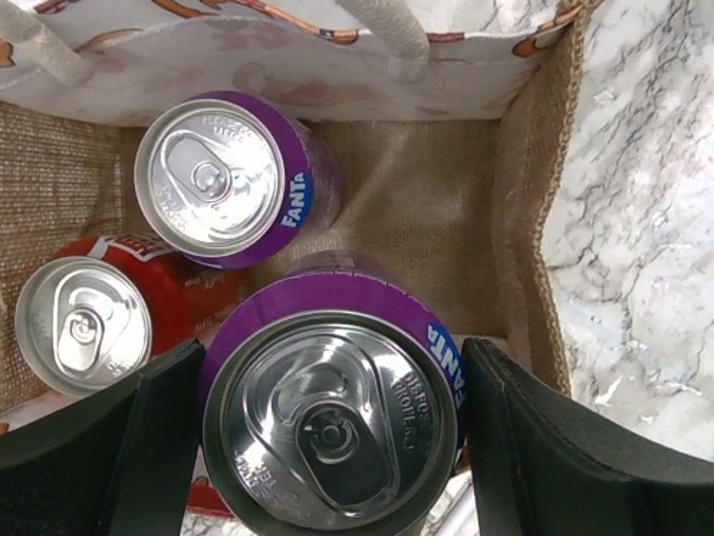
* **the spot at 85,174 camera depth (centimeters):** 26.1
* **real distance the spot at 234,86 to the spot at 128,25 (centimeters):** 7.1
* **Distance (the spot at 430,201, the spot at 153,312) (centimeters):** 15.5
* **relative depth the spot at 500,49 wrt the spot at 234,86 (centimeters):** -9.4
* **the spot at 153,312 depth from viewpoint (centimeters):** 20.9
